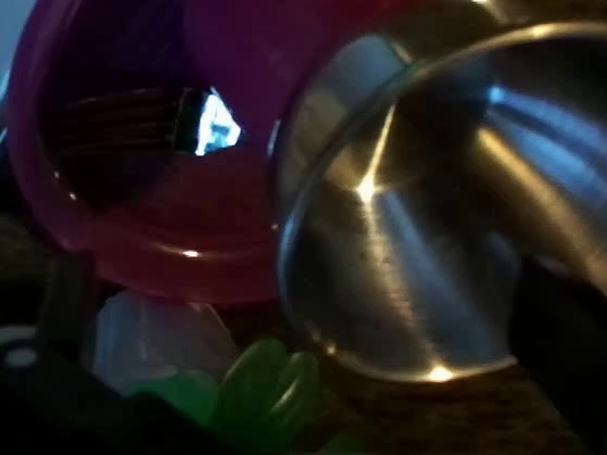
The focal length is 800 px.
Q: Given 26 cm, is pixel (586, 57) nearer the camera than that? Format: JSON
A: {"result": true}
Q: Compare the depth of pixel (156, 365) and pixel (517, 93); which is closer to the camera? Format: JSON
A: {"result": "pixel (517, 93)"}
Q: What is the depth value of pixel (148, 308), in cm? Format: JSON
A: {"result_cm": 33.2}
